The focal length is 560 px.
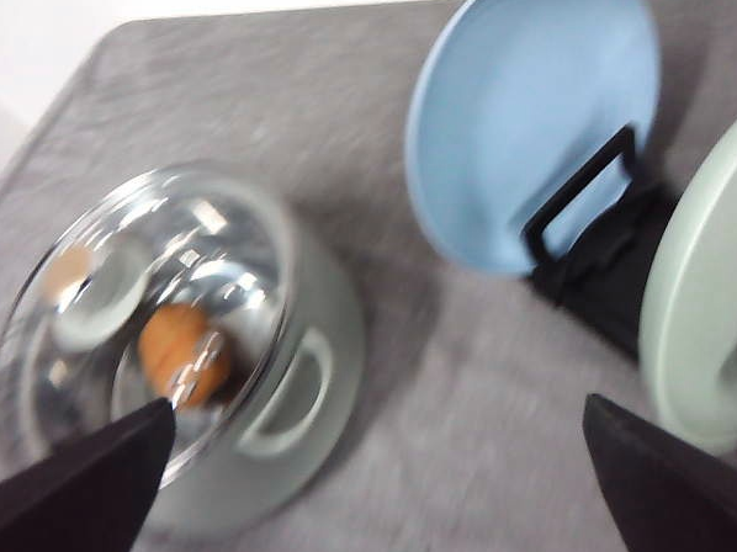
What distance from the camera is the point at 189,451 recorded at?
31.1cm

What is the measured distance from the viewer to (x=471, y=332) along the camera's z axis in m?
0.428

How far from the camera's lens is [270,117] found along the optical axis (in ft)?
2.122

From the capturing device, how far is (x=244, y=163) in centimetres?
62.6

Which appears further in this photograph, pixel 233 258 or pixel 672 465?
pixel 233 258

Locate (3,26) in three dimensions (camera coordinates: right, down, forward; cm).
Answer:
(-68.5, -46.8, 105.9)

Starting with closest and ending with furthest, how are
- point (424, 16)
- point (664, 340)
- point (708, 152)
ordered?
point (664, 340), point (708, 152), point (424, 16)

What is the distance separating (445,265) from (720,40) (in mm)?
298

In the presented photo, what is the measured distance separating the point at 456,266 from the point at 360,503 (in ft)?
0.648

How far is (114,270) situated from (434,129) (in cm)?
21.2

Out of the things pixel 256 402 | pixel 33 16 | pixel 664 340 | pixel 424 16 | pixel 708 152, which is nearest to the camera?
pixel 664 340

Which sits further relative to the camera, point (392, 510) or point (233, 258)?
point (233, 258)

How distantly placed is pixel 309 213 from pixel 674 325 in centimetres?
37.2

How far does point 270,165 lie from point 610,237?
36.0 cm

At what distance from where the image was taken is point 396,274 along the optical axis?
0.479 m

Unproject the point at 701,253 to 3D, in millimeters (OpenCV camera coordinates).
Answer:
(142, -10, 236)

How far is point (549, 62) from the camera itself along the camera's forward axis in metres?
0.368

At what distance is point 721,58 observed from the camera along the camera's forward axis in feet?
1.496

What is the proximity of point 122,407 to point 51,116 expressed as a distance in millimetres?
590

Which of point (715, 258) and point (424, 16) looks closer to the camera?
point (715, 258)

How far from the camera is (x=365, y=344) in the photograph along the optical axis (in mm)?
458

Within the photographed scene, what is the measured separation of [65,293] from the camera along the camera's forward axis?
33.1cm

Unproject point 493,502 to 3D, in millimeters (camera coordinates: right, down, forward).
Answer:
(82, 149, 366)
